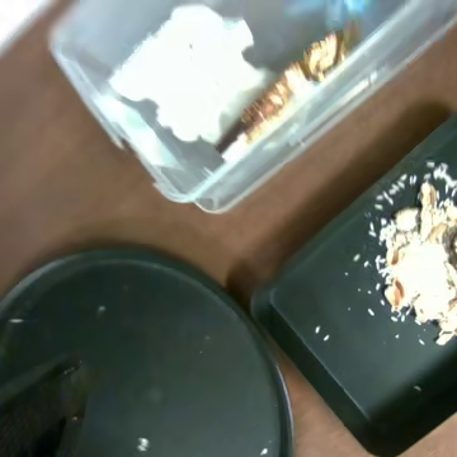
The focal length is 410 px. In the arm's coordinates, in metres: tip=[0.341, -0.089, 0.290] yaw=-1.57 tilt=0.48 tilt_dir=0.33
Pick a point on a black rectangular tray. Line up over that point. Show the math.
Black rectangular tray: pixel (394, 381)
Going straight down, the gripper lands at: (333, 272)
Error right in the image ≈ 0.057 m
Error up in the image ≈ -0.100 m
Image right, in the arm's axes = (cos(yaw), sin(yaw)) = (cos(-1.57), sin(-1.57)) = (0.001, -1.000)
Image up, in the arm's axes = (-sin(yaw), cos(yaw)) = (1.000, 0.001)
Move = error right × image right + error up × image up = 0.057 × (0.001, -1.000) + (-0.100) × (1.000, 0.001) = (-0.100, -0.057) m
Target = tip + move = (0.341, -0.089) + (-0.100, -0.057) = (0.241, -0.146) m
Distance to move = √((-0.100)² + (-0.057)²) = 0.115 m
Lined up already (within 0.02 m)? 0.115 ≥ 0.02, so no
